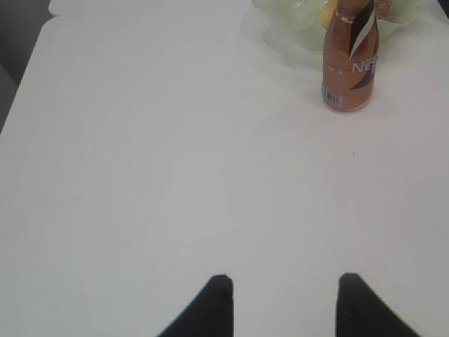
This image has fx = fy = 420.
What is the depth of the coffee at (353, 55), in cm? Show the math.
True size: about 5.4 cm
Edges: (323, 55), (375, 56)
Size in the image = sqrt((375 - 323)^2 + (56 - 55)^2) = 52 px
Distance from the camera = focal length * true size / size in the image = 420 * 5.4 / 52 = 43.6 cm
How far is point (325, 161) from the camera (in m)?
0.442
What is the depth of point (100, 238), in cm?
40.3
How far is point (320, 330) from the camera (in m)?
0.338
